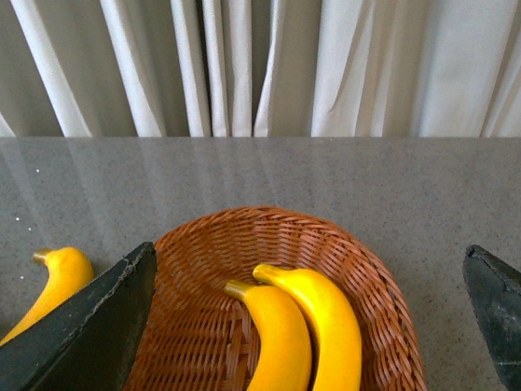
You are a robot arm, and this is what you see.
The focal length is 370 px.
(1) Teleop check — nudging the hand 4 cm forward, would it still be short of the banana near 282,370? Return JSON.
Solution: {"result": true}
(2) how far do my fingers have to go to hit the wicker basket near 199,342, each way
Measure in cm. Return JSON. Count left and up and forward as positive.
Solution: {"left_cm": 7.8, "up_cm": -21.9, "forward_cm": 12.8}
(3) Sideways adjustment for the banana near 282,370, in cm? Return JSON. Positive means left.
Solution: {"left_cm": 0.6}
